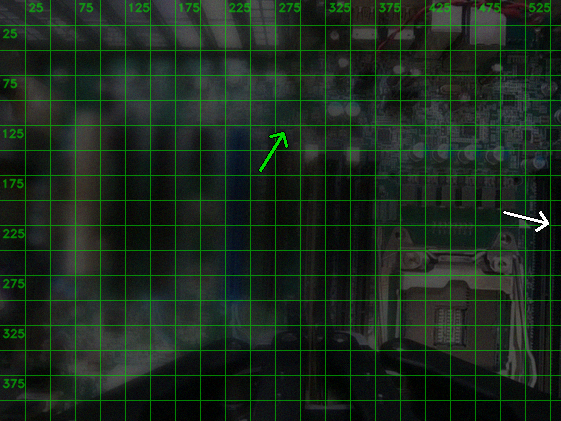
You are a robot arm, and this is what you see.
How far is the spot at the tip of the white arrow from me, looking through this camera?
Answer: 7.1 in
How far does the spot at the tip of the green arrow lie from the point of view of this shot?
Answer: 7.2 in
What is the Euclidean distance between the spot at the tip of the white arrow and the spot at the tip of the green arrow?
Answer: 5.8 in
